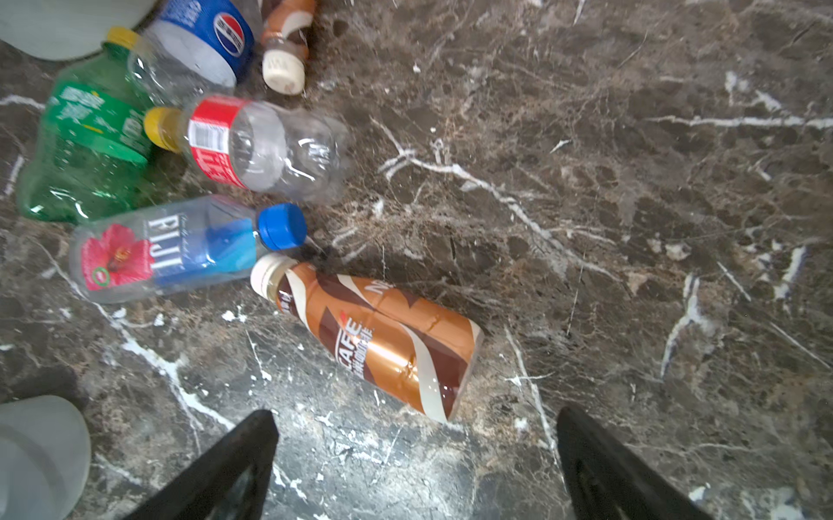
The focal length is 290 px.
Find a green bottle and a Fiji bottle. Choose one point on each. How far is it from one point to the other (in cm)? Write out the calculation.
Green bottle: at (86, 148), depth ~ 22.3 cm
Fiji bottle: at (172, 247), depth ~ 19.3 cm
Gap across the image ~ 11.6 cm
Depth gap = 22.3 - 19.3 = 3.0 cm
Distance = sqrt(gap across the image**2 + depth gap**2) = sqrt(11.6**2 + 3.0**2) = 12.0 cm
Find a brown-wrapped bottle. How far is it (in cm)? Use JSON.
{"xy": [383, 342], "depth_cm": 16.3}
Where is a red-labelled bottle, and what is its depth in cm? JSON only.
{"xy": [252, 144], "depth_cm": 20.0}
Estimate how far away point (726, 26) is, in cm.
23.1
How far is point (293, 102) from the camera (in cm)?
26.3
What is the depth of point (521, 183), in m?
0.229
